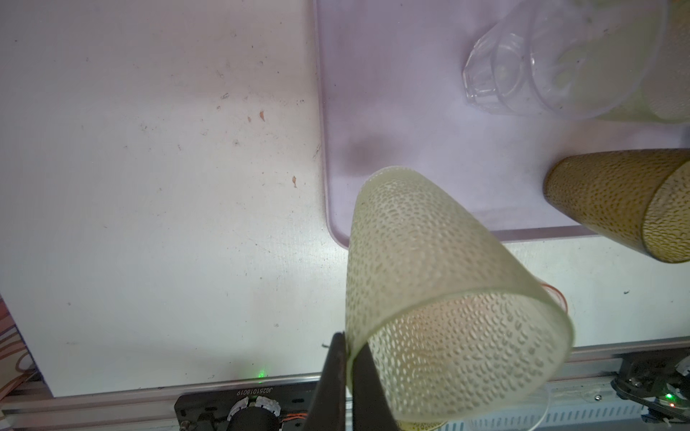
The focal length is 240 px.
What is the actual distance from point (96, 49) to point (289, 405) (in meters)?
0.40

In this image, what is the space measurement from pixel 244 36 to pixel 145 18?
3.18 inches

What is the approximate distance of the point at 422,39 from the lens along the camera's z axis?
8.32 inches

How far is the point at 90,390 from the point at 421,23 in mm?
535

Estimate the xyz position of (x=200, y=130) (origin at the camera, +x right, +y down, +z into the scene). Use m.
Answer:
(-0.136, -0.071, 0.224)

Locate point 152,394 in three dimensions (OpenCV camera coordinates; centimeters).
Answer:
(-24.6, 21.6, 30.6)

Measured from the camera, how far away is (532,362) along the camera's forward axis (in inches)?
3.72

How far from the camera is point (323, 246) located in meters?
0.26

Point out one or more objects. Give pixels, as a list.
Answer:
- pale green dimpled glass [429, 279]

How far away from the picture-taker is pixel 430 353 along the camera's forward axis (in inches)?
4.62

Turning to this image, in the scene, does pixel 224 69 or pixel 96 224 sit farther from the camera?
pixel 96 224

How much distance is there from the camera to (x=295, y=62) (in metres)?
0.21

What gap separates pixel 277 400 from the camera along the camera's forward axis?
311 mm

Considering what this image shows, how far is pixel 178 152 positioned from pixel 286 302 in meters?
0.18

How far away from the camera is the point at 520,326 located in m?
0.10

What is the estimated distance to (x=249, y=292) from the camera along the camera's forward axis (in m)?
0.28

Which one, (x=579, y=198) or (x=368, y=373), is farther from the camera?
(x=579, y=198)
